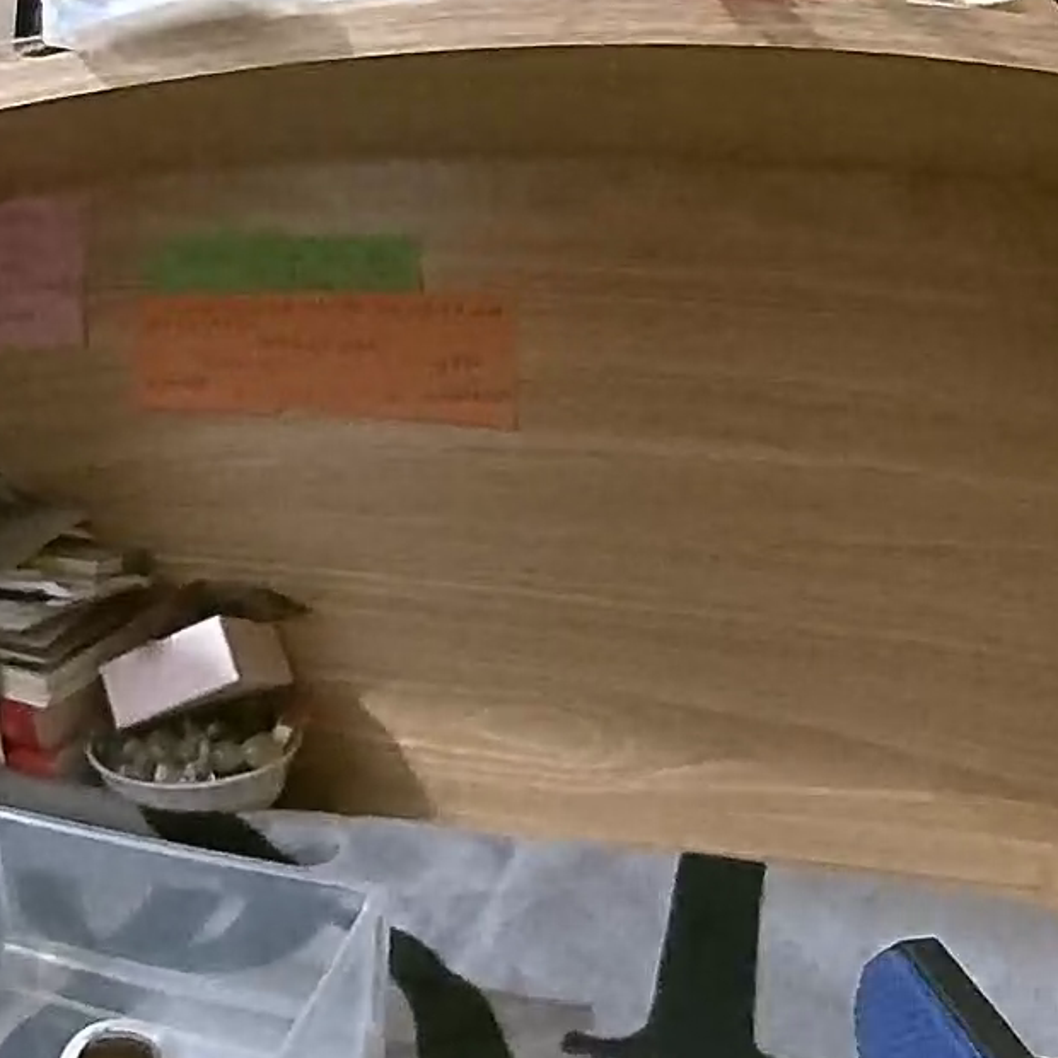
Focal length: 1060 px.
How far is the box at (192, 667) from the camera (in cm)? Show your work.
Real size ≈ 9.2 cm
Edges: (104, 692), (280, 643)
Size in pixels = √((280 - 104)² + (692 - 643)²) = 183 px
Depth = focal length × real size / size in pixels = 1060 × 9.2 / 183 = 53.3 cm
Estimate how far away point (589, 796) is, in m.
0.53
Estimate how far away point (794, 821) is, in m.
0.50
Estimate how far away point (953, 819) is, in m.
0.47
